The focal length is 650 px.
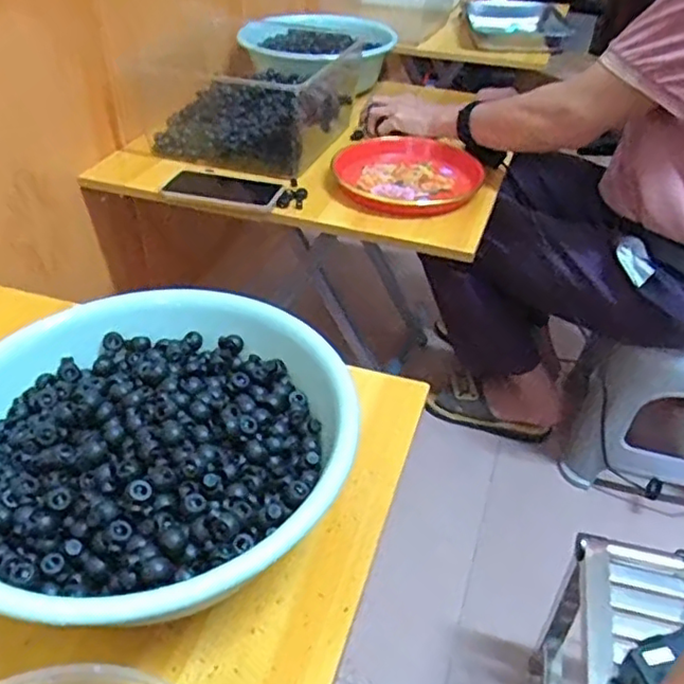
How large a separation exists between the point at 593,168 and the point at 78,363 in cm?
97.3

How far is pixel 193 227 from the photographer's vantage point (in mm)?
1169

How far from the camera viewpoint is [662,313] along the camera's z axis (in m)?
0.954

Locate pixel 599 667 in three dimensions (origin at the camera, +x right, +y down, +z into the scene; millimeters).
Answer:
(248, 313, 626)

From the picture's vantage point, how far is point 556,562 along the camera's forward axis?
1.171 metres

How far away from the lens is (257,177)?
0.961 metres

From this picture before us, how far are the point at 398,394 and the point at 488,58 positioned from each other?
1.109 metres

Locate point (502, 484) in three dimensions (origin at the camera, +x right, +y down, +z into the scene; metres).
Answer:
(0.298, 0.265, 1.212)

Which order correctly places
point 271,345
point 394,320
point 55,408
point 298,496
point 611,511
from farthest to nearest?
point 394,320
point 611,511
point 271,345
point 55,408
point 298,496

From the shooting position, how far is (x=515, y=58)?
4.766 ft

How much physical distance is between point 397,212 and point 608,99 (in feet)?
0.973

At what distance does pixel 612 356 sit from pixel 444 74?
1.094 m

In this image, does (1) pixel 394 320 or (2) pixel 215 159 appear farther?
(1) pixel 394 320

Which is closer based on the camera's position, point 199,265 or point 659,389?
point 659,389

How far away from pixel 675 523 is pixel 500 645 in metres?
0.444

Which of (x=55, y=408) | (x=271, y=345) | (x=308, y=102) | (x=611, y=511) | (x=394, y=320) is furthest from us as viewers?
(x=394, y=320)

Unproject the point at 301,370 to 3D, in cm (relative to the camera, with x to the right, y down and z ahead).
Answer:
(-3.4, 2.4, 55.1)

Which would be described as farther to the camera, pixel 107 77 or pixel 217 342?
pixel 107 77

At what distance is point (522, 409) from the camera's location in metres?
1.254

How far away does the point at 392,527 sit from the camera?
110.1 cm

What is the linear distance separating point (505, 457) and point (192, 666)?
90.0cm

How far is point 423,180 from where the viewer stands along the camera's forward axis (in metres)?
0.993

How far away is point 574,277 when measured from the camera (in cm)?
97.7
